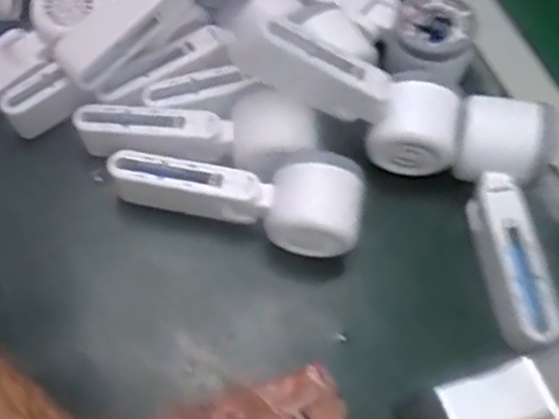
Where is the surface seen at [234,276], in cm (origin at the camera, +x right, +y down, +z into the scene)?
(-3.2, 4.6, 45.0)

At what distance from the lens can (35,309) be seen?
1.374 feet

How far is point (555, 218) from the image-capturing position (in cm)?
49.3

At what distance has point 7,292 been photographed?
0.417 m

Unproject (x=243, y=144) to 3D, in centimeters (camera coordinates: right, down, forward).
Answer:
(-2.6, -4.5, 45.2)

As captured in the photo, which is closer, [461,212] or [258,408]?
[258,408]

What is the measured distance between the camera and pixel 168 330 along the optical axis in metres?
0.429

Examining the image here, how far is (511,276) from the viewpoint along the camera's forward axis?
1.403 ft

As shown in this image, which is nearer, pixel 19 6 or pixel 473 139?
pixel 473 139

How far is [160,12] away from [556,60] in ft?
2.739

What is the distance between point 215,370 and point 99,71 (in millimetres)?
214

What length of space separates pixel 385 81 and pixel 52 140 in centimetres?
23.7

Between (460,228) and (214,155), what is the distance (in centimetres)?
17.2

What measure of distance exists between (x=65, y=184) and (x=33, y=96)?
0.217 ft

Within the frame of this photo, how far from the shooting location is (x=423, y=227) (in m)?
0.464

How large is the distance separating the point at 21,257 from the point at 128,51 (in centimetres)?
15.9

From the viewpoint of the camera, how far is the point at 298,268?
458mm

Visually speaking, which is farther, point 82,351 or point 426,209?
point 426,209

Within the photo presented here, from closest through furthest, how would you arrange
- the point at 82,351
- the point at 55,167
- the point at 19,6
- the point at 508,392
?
the point at 508,392
the point at 82,351
the point at 55,167
the point at 19,6

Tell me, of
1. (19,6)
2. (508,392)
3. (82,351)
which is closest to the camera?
(508,392)

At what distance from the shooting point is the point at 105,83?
440 mm

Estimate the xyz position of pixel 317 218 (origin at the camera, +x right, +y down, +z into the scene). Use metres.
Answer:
(0.023, 0.006, 0.419)

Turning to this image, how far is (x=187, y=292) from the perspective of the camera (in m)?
0.443
